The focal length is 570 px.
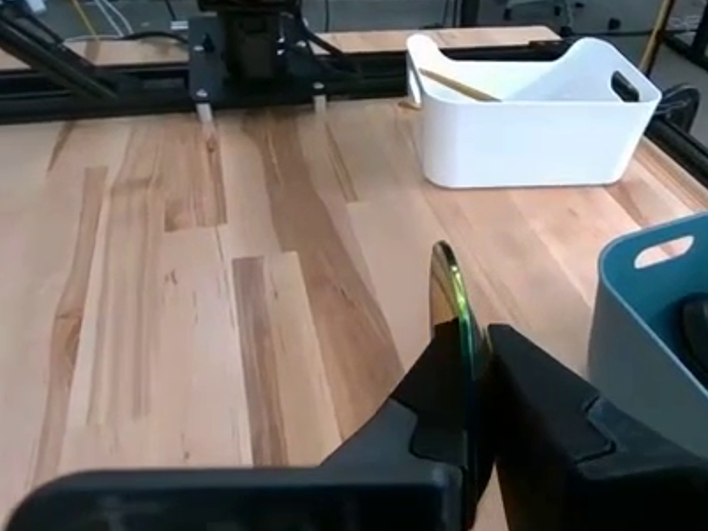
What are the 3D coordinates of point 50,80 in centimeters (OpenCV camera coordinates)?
(-27.0, -16.7, 54.7)

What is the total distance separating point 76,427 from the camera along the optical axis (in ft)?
1.01

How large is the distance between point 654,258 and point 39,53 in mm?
517

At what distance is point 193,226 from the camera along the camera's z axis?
0.43 m

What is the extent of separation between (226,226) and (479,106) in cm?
20.3

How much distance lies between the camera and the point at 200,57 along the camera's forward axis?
578mm

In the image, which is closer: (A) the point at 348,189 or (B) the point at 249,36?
(A) the point at 348,189

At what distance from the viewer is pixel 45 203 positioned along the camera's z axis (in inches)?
17.61

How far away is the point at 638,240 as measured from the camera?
0.30 metres

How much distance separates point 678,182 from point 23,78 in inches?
23.51

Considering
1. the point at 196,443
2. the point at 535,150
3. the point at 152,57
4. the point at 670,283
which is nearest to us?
the point at 196,443

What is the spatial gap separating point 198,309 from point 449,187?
0.22m

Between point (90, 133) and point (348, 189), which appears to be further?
point (90, 133)

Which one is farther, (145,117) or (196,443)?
(145,117)

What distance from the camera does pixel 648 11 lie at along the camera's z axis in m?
3.23

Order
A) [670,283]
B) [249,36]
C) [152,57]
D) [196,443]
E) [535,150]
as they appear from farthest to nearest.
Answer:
[152,57] → [249,36] → [535,150] → [670,283] → [196,443]

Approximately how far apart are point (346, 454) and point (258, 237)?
0.37 metres

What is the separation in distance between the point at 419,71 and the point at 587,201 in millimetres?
181

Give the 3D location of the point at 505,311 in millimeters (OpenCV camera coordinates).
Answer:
(99, 30, 364)

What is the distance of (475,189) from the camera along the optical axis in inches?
18.37

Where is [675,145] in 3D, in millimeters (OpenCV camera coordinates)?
(309, -115, 512)

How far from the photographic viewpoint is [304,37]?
577 millimetres

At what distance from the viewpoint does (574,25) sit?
10.300 ft
